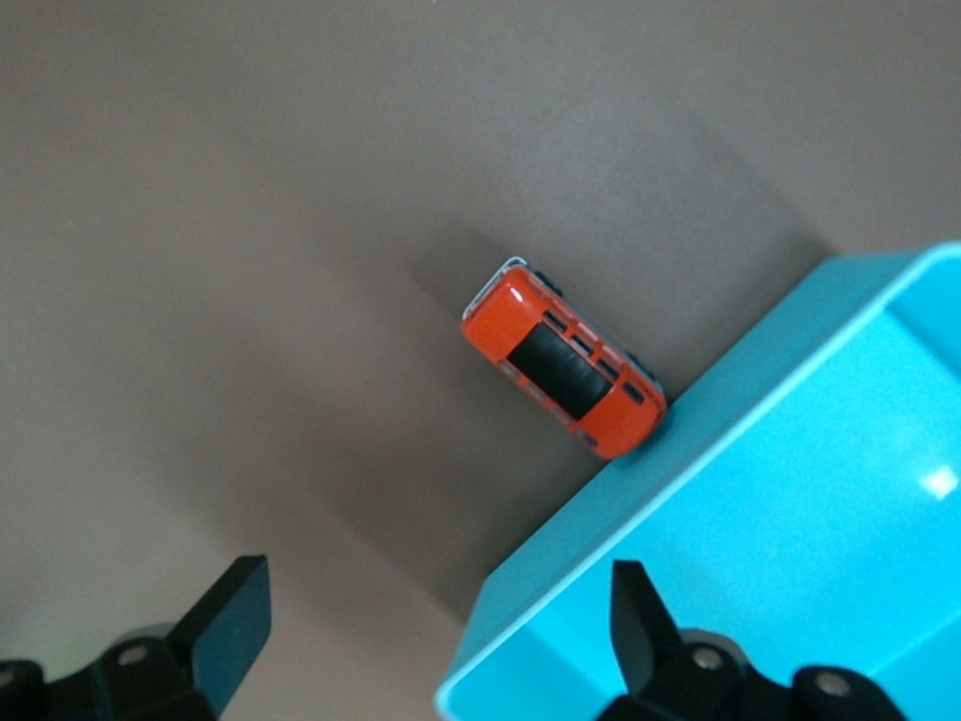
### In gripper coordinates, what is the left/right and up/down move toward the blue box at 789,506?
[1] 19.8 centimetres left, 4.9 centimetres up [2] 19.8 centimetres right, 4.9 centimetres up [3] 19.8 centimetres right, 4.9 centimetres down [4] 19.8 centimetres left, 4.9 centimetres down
[3]

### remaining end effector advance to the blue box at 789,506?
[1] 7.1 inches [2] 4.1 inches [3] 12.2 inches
[1]

